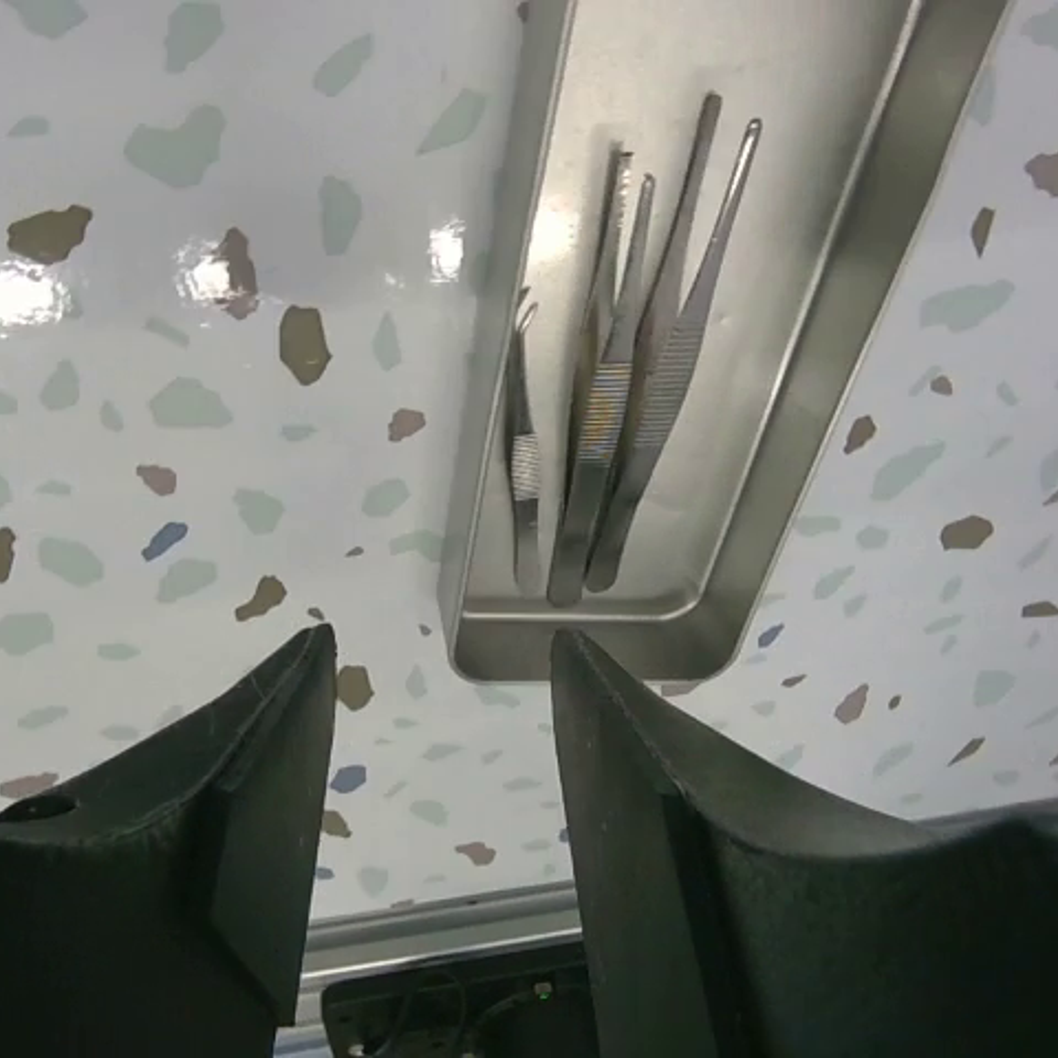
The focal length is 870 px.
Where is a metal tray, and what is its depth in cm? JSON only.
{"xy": [856, 87], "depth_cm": 19.6}
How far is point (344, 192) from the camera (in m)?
0.193
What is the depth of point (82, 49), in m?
0.170
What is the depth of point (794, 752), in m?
0.341
